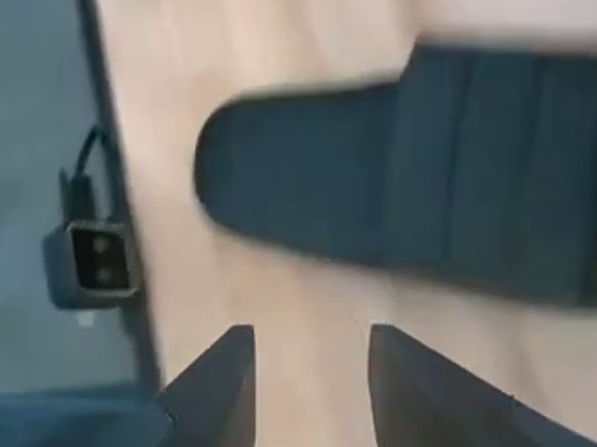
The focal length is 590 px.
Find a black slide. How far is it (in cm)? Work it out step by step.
Pixel: (557, 177)
Endpoints: (486, 290), (504, 50)
Apparent span = √((504 − 486)² + (290 − 50)²) = 241 px
Real span ≈ 8.6 cm
Depth = focal length × real span / apparent span = 590 × 8.6 / 241 = 21.1 cm
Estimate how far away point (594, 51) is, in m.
0.198
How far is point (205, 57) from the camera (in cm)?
36.4
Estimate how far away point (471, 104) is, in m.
0.205
